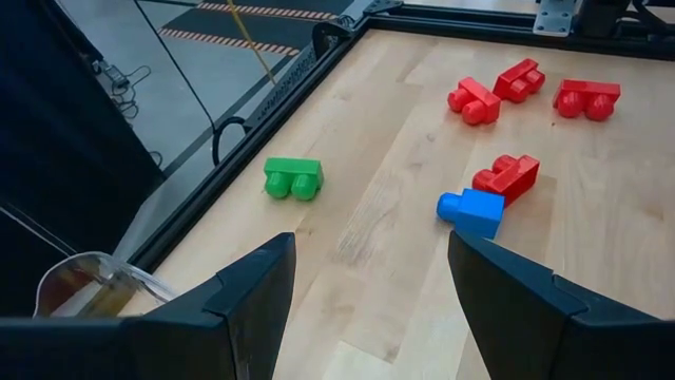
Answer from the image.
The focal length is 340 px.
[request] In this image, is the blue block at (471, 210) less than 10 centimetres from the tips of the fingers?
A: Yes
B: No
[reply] B
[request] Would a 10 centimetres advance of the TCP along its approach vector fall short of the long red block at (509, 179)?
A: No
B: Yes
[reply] B
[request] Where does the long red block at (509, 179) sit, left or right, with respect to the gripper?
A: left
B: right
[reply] B
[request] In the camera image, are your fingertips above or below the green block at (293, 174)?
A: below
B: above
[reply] A
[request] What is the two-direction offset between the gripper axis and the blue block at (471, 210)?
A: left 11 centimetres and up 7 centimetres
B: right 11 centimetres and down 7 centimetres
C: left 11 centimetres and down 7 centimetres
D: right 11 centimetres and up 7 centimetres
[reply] B
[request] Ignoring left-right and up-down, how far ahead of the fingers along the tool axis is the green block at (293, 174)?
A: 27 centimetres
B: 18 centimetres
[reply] A
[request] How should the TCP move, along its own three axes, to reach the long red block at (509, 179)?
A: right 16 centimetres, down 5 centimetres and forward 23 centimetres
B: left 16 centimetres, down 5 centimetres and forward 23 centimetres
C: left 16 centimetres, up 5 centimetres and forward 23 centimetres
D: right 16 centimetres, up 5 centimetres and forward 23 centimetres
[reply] A
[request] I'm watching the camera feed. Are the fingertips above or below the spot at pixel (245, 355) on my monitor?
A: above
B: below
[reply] A
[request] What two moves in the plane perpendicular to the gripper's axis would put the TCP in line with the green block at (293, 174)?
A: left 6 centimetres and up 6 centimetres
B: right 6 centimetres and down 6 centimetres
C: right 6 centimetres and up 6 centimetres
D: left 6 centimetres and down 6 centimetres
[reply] D
